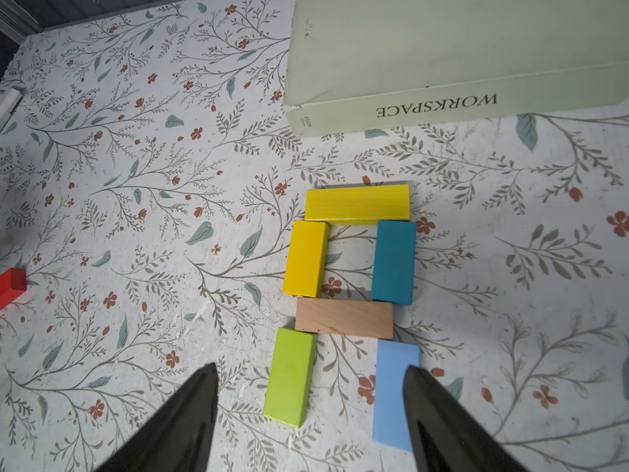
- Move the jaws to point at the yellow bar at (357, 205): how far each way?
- Right: 3.6 centimetres, up: 0.5 centimetres.
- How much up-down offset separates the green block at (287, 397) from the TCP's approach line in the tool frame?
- Down: 10.4 centimetres.
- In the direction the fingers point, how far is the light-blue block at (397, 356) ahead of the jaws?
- Approximately 6.8 centimetres.
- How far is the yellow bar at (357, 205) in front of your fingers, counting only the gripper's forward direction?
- Approximately 15.1 centimetres.
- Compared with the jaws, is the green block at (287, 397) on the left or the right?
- Left.
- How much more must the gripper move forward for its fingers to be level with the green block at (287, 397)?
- Approximately 6.3 centimetres.
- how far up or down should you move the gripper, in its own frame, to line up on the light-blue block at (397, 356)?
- Down: 6.9 centimetres.
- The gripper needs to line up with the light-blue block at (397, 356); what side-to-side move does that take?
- Right: 5.8 centimetres.
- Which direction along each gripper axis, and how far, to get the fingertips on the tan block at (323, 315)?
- Right: 0.7 centimetres, down: 6.1 centimetres, forward: 9.7 centimetres.
